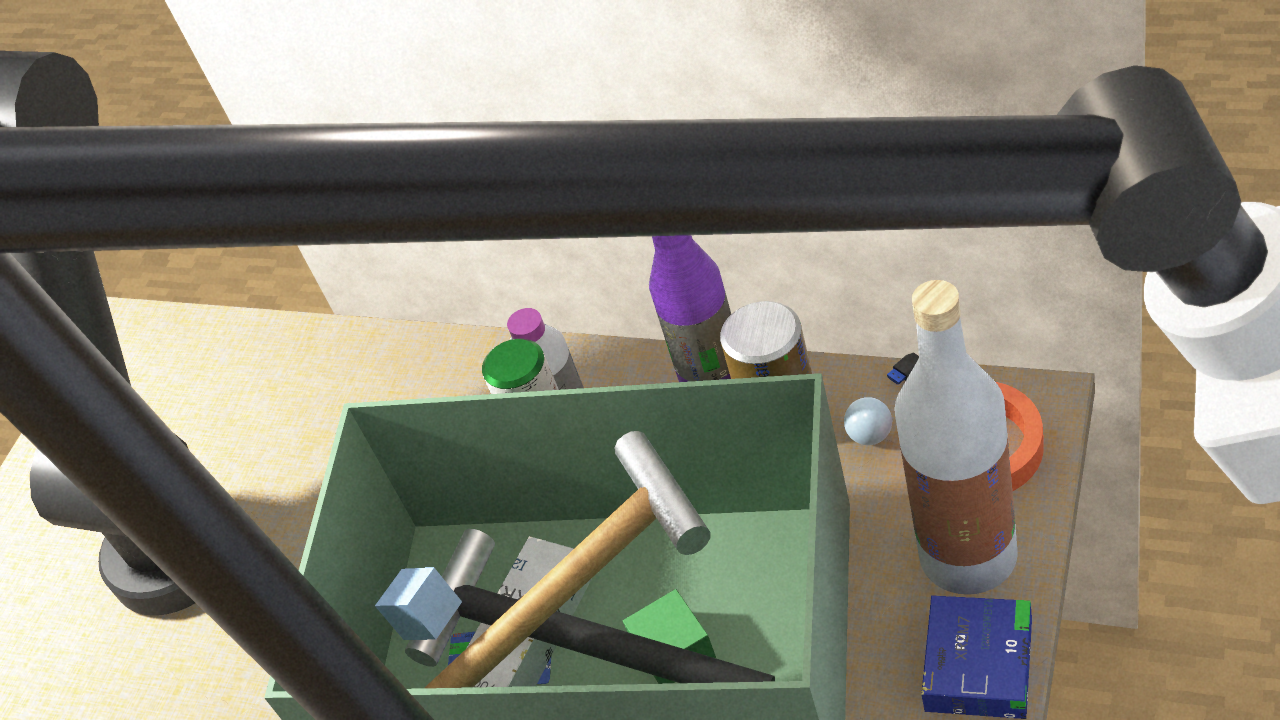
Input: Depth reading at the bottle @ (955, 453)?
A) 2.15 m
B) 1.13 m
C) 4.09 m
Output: B
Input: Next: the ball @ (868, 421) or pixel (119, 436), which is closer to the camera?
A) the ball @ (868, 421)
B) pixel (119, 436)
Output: B
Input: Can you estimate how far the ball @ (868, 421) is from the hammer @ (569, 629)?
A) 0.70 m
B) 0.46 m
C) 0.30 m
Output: C
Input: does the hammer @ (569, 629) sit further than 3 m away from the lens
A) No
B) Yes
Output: A
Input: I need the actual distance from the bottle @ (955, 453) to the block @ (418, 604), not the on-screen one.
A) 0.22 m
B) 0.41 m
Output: B
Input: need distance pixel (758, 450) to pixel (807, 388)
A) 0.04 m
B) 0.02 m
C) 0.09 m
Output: C
